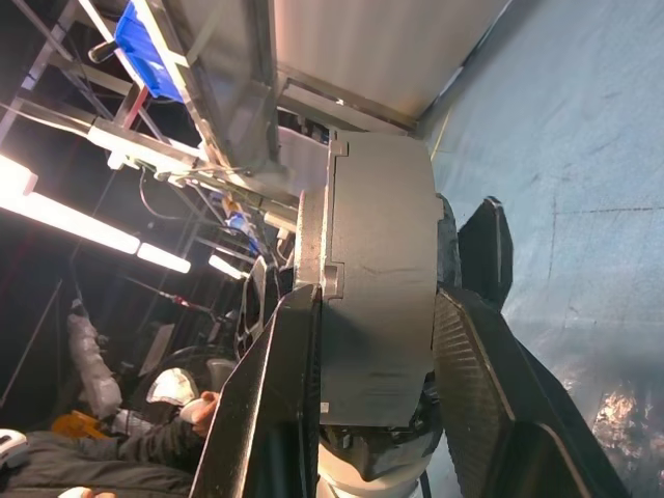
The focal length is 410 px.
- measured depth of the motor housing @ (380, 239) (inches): 3.7
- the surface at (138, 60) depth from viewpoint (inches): 23.7
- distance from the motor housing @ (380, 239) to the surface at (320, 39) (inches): 34.2
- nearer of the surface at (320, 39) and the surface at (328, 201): surface at (328, 201)
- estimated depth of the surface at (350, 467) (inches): 6.8
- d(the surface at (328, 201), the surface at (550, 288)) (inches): 7.8
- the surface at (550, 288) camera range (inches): 9.5
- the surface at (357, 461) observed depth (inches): 6.5
